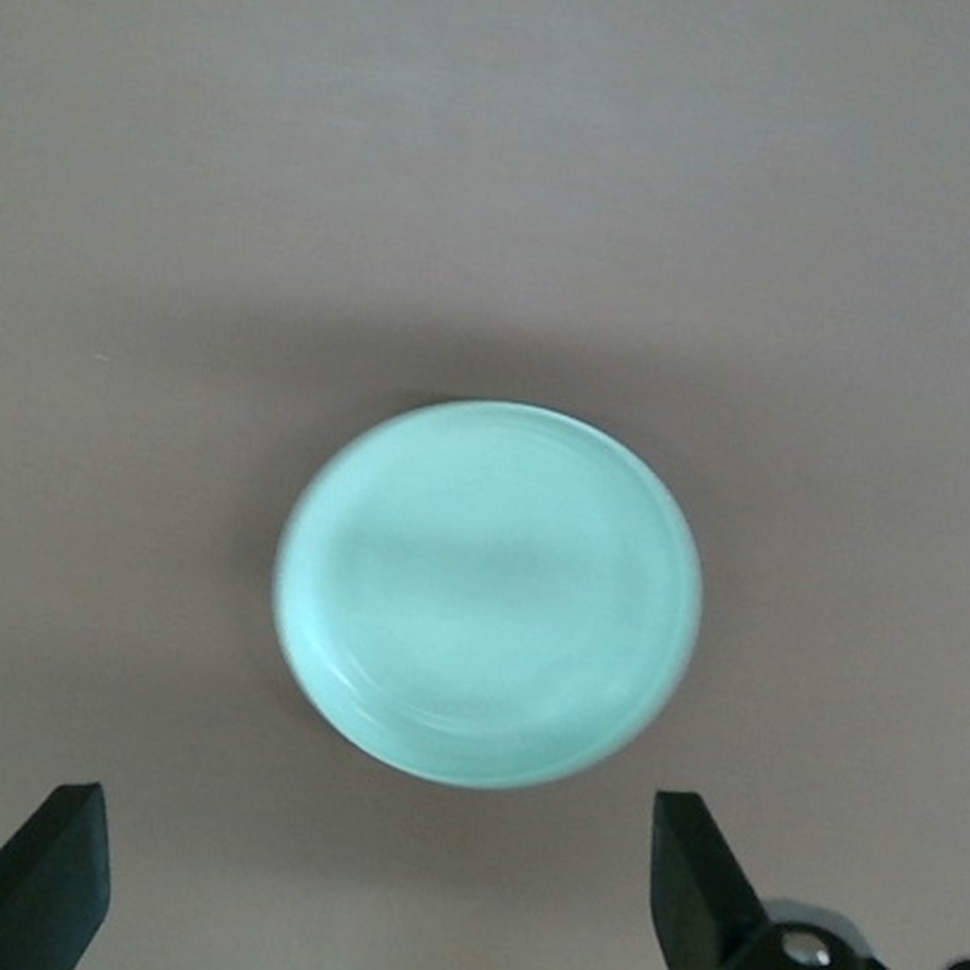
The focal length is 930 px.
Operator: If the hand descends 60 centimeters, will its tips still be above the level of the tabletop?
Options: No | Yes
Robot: No
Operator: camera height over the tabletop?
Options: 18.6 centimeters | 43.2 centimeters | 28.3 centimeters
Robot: 43.2 centimeters
